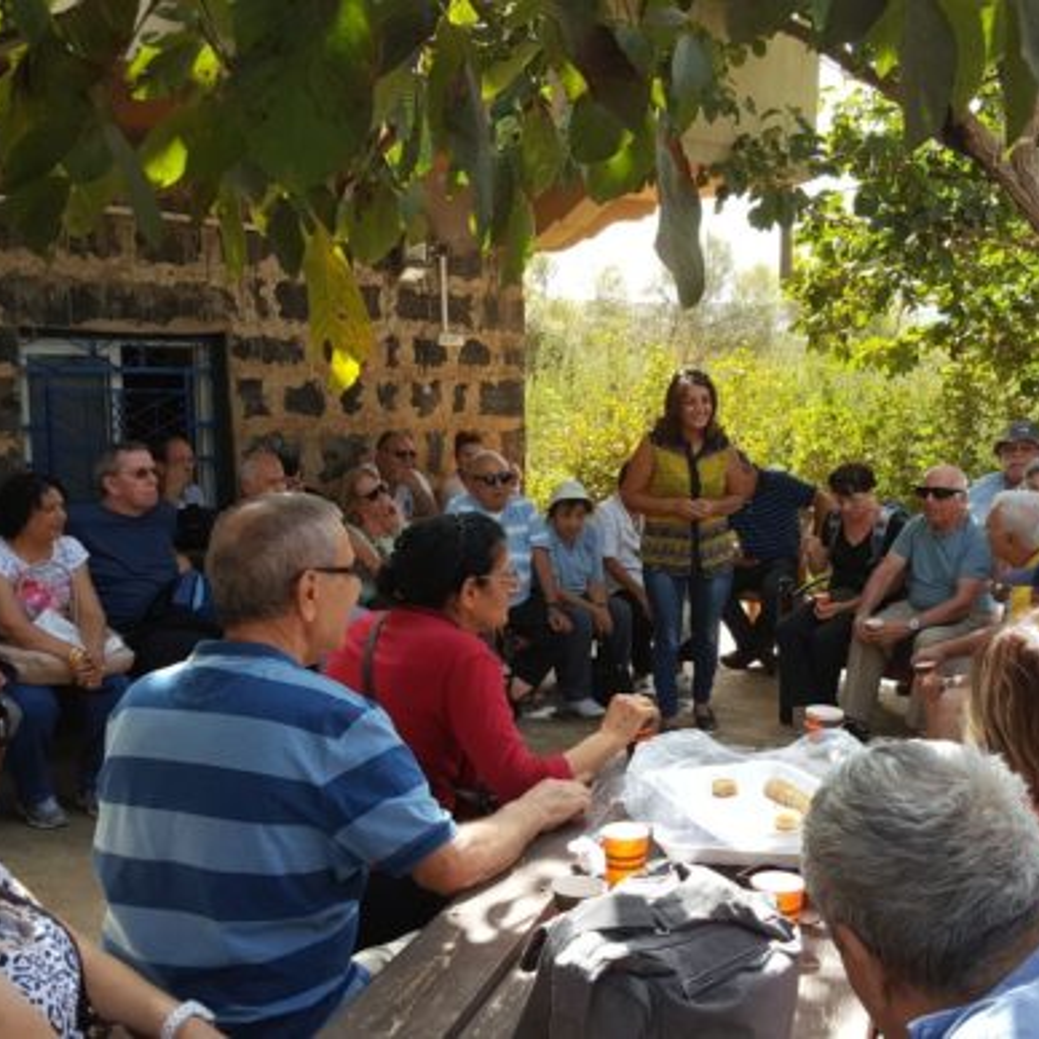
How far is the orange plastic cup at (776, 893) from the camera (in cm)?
262.3
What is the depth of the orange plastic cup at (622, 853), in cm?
271.5
